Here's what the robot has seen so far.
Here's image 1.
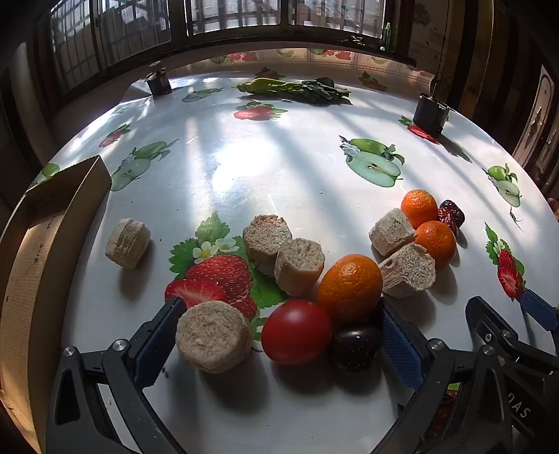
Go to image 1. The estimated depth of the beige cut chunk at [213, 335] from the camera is 3 in.
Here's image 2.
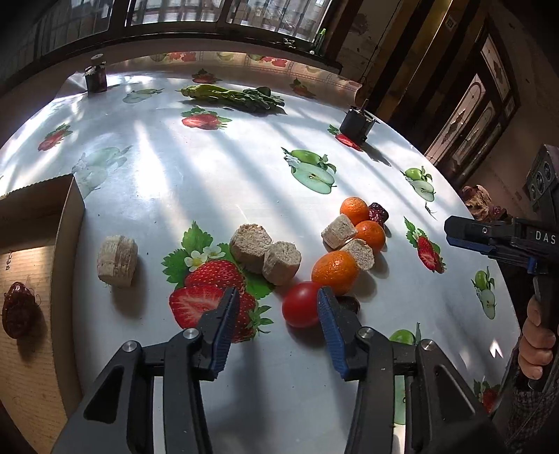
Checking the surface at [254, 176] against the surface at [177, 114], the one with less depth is the surface at [254, 176].
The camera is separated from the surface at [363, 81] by 44 in.
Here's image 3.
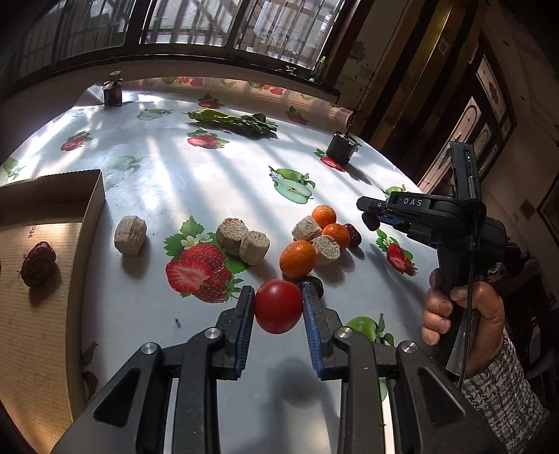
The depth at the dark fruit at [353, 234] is 10 in.
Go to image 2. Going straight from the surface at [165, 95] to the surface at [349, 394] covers 20 in.
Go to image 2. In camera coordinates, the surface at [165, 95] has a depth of 12 in.
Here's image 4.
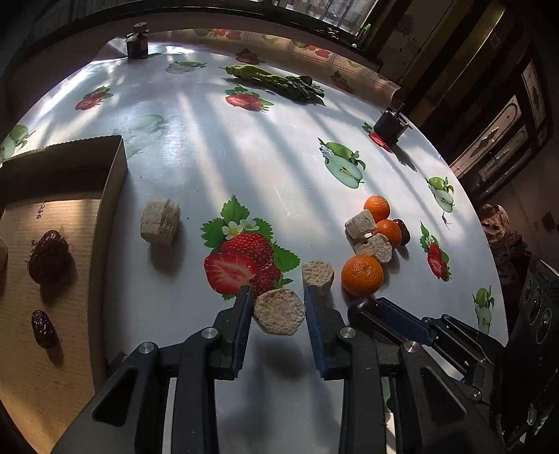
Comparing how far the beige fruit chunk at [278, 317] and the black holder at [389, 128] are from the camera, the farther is the black holder.
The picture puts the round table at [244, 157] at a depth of 8 in.
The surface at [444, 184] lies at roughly 14 in from the camera.
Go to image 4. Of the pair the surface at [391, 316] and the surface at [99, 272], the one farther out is the surface at [391, 316].
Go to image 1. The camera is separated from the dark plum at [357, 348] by 3 in.
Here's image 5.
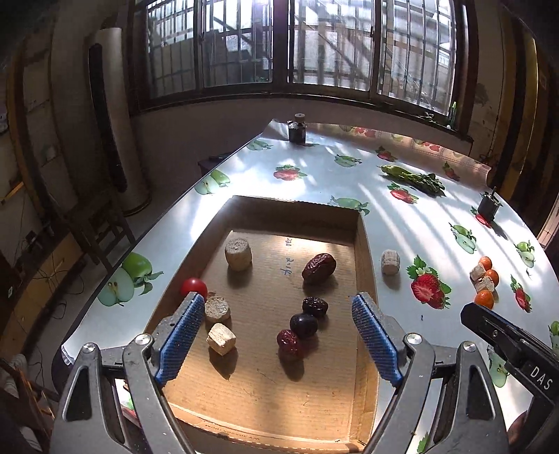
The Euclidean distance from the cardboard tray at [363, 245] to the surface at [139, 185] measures 78 in.
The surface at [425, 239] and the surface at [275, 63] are 57 in apart.
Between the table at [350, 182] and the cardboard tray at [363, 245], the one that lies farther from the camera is the table.
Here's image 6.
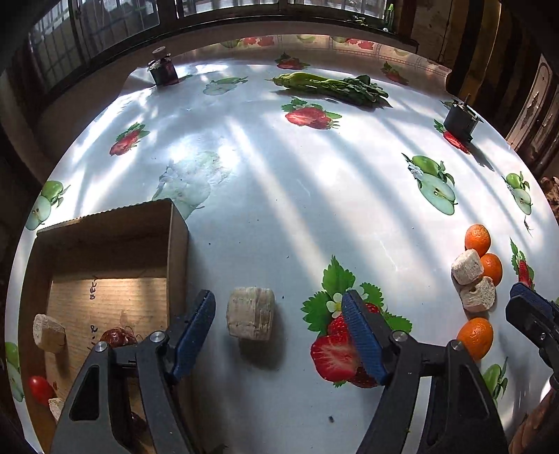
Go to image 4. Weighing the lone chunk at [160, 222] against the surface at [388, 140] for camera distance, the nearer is the lone chunk at [160, 222].
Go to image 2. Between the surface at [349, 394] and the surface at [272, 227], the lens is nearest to the surface at [349, 394].
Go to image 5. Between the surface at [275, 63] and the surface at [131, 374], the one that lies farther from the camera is the surface at [275, 63].
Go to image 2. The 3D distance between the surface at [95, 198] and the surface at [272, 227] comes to 7 in.
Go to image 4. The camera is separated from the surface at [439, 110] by 34 in.
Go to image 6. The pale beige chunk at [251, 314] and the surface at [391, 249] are 5 in apart.
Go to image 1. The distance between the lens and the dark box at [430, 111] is 10 in.
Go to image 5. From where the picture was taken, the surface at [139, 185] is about 63 in away.
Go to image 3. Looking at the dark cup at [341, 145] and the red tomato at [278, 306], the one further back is the dark cup.
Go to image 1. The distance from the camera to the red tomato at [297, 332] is 3 in.
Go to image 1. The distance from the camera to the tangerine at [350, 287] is 3 in.
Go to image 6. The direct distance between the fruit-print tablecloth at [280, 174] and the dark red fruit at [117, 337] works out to 7 in.
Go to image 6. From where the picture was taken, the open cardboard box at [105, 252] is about 6 in away.
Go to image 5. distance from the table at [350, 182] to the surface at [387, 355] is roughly 17 in
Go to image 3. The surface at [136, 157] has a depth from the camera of 10 in.
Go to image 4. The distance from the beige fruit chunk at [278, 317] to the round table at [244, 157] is 6 in.
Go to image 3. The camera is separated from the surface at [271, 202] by 11 in.
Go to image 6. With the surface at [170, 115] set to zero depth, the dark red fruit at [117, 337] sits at -7 in.
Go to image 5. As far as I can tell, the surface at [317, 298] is 8 in from the camera.
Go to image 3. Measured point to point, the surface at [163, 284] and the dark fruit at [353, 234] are 8 in apart.
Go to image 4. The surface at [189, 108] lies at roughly 9 in from the camera.
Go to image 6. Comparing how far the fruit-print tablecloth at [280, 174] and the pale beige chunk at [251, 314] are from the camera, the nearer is the pale beige chunk.
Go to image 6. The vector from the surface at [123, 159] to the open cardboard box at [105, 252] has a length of 6 in.
